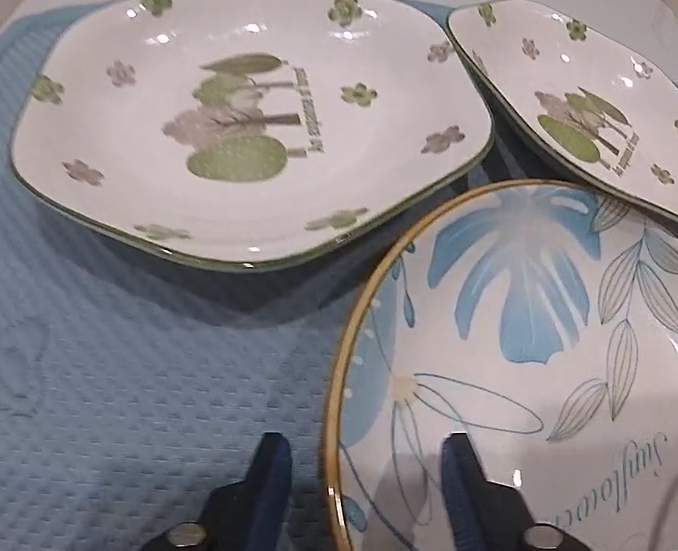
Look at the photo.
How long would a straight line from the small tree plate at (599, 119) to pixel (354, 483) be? 247 millimeters.
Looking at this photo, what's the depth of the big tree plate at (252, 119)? 190 millimeters.
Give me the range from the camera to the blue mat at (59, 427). 123 millimeters.
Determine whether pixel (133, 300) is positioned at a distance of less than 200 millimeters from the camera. Yes.
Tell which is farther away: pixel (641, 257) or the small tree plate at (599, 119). The small tree plate at (599, 119).
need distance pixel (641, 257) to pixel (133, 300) 199 millimeters.
